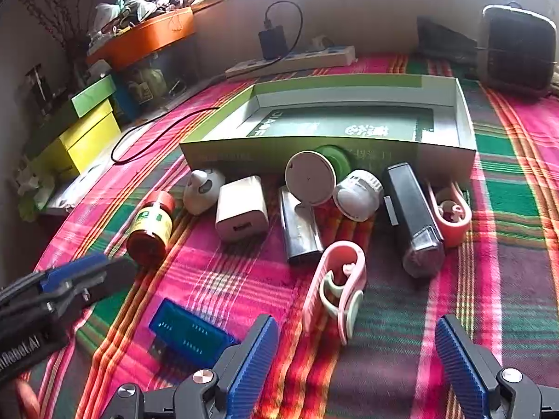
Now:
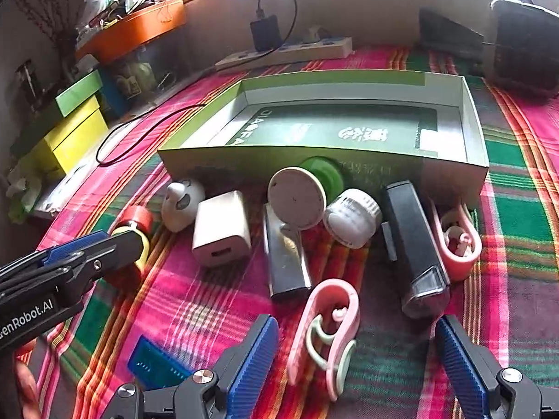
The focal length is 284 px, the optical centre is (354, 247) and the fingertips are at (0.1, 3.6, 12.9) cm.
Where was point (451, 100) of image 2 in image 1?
[446, 100]
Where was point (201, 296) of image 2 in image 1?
[221, 266]
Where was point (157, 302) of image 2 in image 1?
[179, 274]
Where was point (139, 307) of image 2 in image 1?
[161, 279]
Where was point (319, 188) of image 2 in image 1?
[330, 167]
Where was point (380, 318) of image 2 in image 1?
[383, 276]
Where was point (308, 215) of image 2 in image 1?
[320, 192]
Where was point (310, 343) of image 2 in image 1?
[323, 294]
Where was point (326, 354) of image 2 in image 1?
[337, 303]
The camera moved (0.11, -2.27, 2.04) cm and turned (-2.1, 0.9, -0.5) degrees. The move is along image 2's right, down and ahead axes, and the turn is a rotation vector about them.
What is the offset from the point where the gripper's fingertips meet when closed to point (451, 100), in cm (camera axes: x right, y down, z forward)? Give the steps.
Match in image 1: (446, 100)
Lens distortion: too large to triangulate
Depth by eye: about 24.3 cm
Right of the camera: about 9.7 cm
Down from the camera: about -14.5 cm
Offset = (right, down, depth) - fingertips = (9.7, -14.5, 24.3) - (0.1, 3.6, 12.9) = (9.6, -18.1, 11.4) cm
Between the fingers? no
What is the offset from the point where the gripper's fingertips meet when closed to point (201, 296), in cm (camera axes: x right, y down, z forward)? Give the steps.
Match in image 1: (221, 266)
Lens distortion: too large to triangulate
Depth by eye: about 14.2 cm
Right of the camera: about -8.6 cm
Down from the camera: about 2.8 cm
Offset = (right, down, depth) - fingertips = (-8.6, 2.8, 14.2) - (0.1, 3.6, 12.9) = (-8.7, -0.8, 1.3) cm
Between the fingers? no
